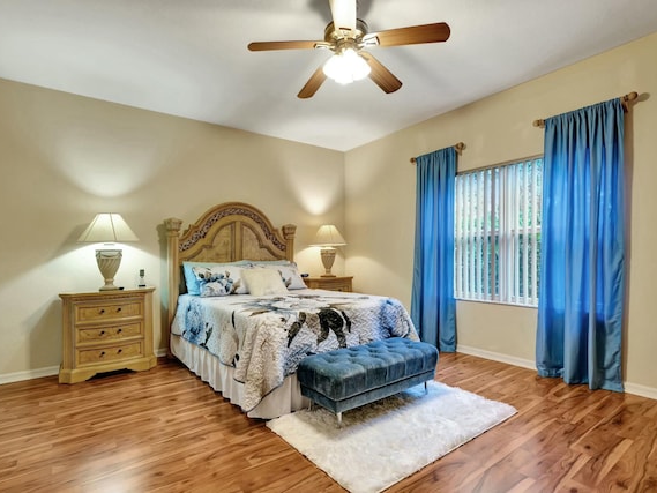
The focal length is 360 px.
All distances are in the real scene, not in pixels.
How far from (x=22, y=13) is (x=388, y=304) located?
3.35m

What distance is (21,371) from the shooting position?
3.17 metres

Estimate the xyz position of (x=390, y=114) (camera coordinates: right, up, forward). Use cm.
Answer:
(73, 155, 423)

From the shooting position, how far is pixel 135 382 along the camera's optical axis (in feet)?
10.2

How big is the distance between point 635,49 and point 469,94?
127cm

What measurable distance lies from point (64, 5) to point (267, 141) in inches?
107

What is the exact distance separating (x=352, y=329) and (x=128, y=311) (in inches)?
85.3

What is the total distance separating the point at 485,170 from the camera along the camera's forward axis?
3908 millimetres

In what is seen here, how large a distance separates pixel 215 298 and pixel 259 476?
1.92 metres

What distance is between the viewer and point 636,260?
2.88 meters

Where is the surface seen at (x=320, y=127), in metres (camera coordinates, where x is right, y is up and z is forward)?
(-0.11, 1.52, 4.57)

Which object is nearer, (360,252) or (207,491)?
(207,491)

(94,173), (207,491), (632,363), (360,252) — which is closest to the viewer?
(207,491)

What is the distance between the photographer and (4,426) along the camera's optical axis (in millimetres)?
2285

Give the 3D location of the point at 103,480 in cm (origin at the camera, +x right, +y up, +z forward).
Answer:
(-113, -117, 175)

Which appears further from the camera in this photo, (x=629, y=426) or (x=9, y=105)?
(x=9, y=105)

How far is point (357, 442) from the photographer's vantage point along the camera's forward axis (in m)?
2.09

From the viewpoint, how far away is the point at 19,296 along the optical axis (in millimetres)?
3173

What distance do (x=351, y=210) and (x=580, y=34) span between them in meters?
3.37

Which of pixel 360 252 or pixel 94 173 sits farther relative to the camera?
pixel 360 252

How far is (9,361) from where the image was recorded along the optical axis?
3123 millimetres

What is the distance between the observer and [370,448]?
6.67 ft

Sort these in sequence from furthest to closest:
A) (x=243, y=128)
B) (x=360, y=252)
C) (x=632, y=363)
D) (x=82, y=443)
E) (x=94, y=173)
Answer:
(x=360, y=252)
(x=243, y=128)
(x=94, y=173)
(x=632, y=363)
(x=82, y=443)
